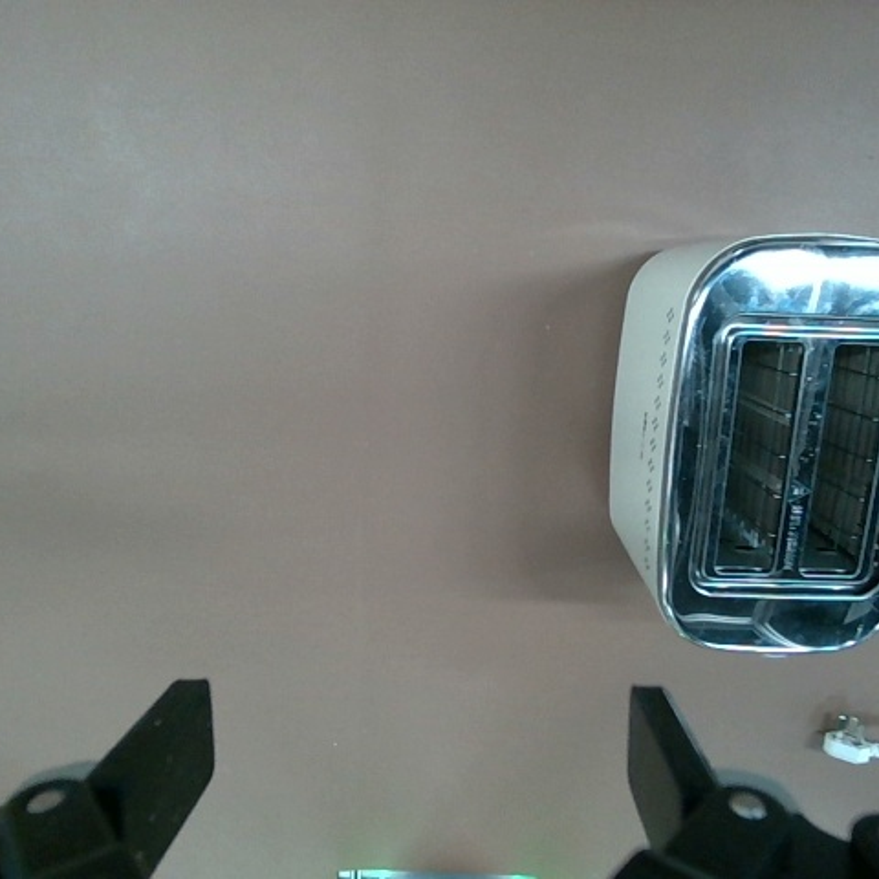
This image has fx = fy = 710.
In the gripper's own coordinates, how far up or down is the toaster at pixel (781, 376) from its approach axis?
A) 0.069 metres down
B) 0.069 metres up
B
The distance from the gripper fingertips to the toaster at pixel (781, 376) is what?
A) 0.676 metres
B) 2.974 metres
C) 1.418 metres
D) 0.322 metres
D
